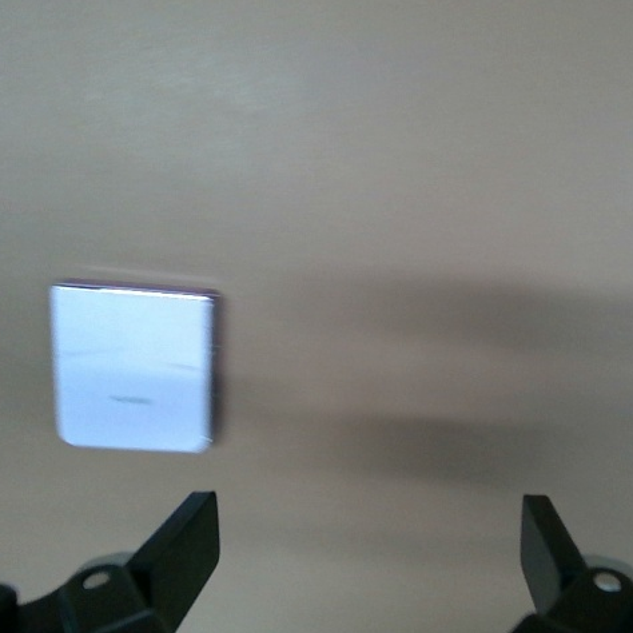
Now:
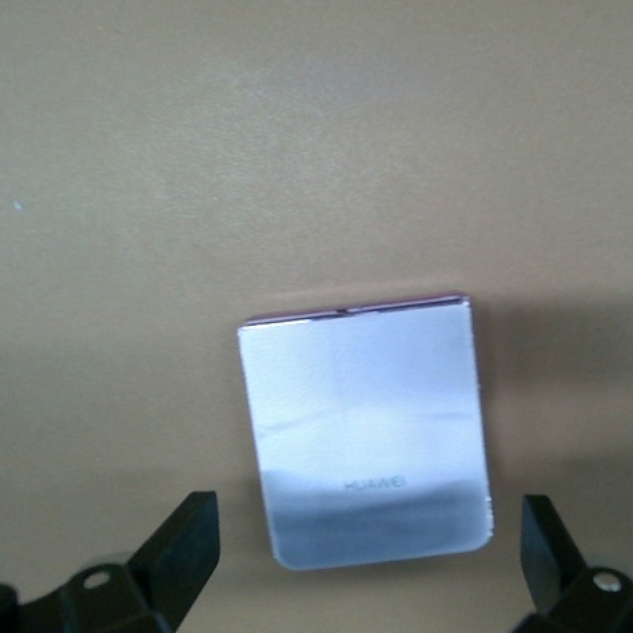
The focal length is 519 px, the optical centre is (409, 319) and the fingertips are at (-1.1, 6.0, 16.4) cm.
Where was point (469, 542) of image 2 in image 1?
[190, 446]
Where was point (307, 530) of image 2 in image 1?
[84, 420]
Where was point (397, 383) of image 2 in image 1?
[155, 341]
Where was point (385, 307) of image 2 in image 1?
[155, 292]
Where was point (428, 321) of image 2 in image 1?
[180, 307]
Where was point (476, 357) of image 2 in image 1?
[210, 334]
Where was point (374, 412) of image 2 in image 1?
[136, 355]
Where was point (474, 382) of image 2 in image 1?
[204, 349]
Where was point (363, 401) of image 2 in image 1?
[131, 347]
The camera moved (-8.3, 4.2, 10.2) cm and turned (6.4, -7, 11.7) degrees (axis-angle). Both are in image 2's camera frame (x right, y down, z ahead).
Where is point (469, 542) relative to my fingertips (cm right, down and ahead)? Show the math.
In image 1: (190, 446)
Lens distortion: small
Corrected for the turn = (190, 446) rotated by (-6.4, 7, -11.7) degrees = (290, 539)
Shift in x = 290 - 469 = -179 px
Pixels from centre = 290 - 409 = -119 px
Depth = (focal length × move right - pixels from centre × move ahead) / shift = (519 × (-8.3) - (-119) × 10.2) / (-179) = (-4307.7 - (-1213.8)) / (-179) = -3093.9 / (-179) = 17.3 cm
Right of the camera = (x - centre x) × depth / focal length = (469 - 409) × 17.3 / 519 = 2.0 cm
Down from the camera = (y - centre y) × depth / focal length = (542 - 319) × 17.3 / 519 = 7.4 cm
From the fingertips = (right, down, depth) - fingertips = (2.0, 7.4, 17.3) - (-1.1, 6.0, 16.4) = (3.1, 1.4, 0.9) cm
Would the fingertips close on that exact spot? maybe
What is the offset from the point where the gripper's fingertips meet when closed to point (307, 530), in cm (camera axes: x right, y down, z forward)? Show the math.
In image 1: (84, 420)
Lens distortion: small
Corrected for the turn = (84, 420) rotated by (-6.4, 7, -11.7) degrees = (188, 529)
Shift in x = 188 - 307 = -119 px
Pixels from centre = 188 - 409 = -221 px
Depth = (focal length × move right - pixels from centre × move ahead) / shift = (519 × (-8.3) - (-221) × 10.2) / (-119) = (-4307.7 - (-2254.2)) / (-119) = -2053.5 / (-119) = 17.3 cm
Right of the camera = (x - centre x) × depth / focal length = (307 - 409) × 17.3 / 519 = -3.4 cm
Down from the camera = (y - centre y) × depth / focal length = (530 - 319) × 17.3 / 519 = 7.0 cm
From the fingertips = (right, down, depth) - fingertips = (-3.4, 7.0, 17.3) - (-1.1, 6.0, 16.4) = (-2.3, 1.0, 0.9) cm
Would the fingertips close on that exact spot? maybe
